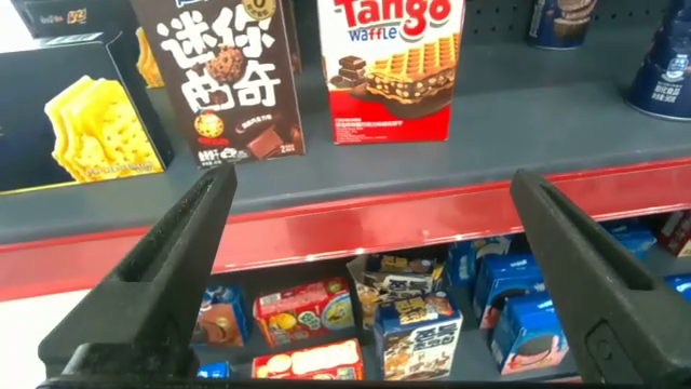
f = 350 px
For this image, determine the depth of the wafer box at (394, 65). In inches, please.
10.3 inches
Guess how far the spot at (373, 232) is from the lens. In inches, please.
10.1 inches
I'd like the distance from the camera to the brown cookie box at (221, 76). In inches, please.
9.7 inches
